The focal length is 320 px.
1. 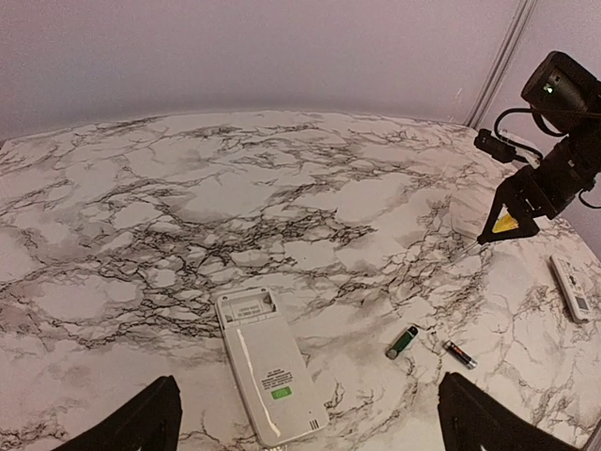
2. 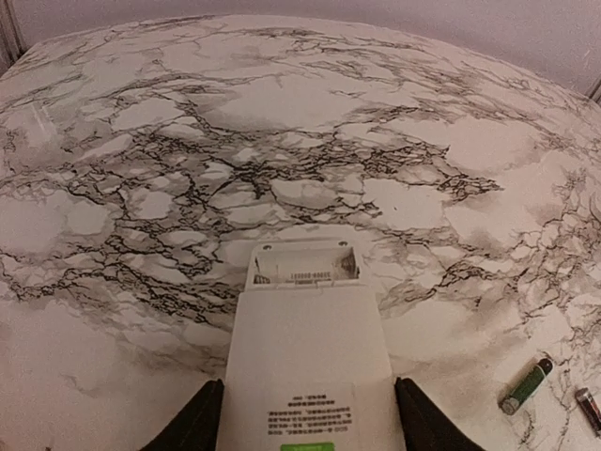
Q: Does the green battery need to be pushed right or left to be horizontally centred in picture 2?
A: left
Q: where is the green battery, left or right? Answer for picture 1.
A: right
